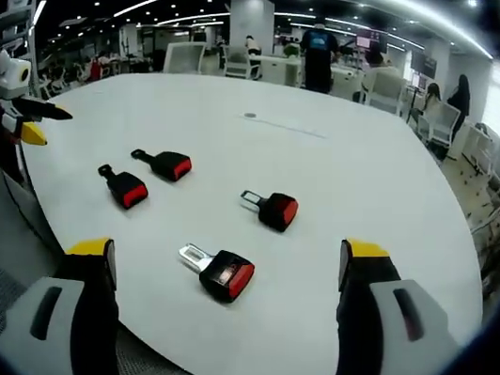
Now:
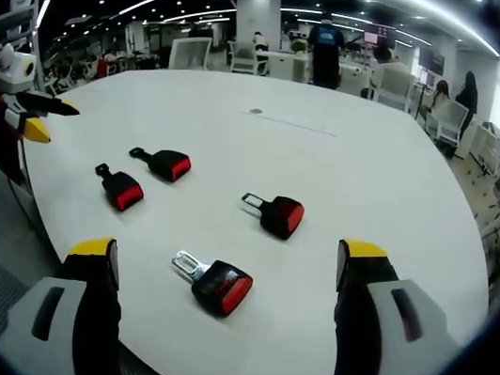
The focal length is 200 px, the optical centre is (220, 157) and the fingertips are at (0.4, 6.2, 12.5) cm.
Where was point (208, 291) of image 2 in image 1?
[215, 278]
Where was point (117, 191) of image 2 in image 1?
[122, 190]
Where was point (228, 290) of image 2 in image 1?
[234, 277]
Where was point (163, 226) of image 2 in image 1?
[168, 222]
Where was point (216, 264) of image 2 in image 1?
[221, 254]
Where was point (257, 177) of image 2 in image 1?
[253, 175]
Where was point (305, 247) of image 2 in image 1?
[301, 238]
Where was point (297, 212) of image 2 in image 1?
[292, 207]
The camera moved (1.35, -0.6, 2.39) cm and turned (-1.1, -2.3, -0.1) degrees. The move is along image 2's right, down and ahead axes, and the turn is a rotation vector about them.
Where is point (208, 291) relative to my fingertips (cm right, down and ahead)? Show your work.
Match in image 1: (215, 278)
Lens distortion: too large to triangulate
Depth: about 16.4 cm
Right of the camera: about -1.1 cm
Down from the camera: about 13.2 cm
From the fingertips = (right, down, depth) - fingertips = (-1.1, 13.2, 16.4) - (0.4, 6.2, 12.5) = (-1.5, 7.0, 3.9) cm
Would the fingertips close on that exact spot? no
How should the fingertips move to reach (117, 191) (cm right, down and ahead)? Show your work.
Match in image 1: (122, 190)
Lens distortion: too large to triangulate
Depth: about 28.2 cm
Right of the camera: about -16.3 cm
Down from the camera: about 5.3 cm
From the fingertips = (right, down, depth) - fingertips = (-16.3, 5.3, 28.2) - (0.4, 6.2, 12.5) = (-16.7, -0.9, 15.7) cm
Would the fingertips close on that exact spot? no
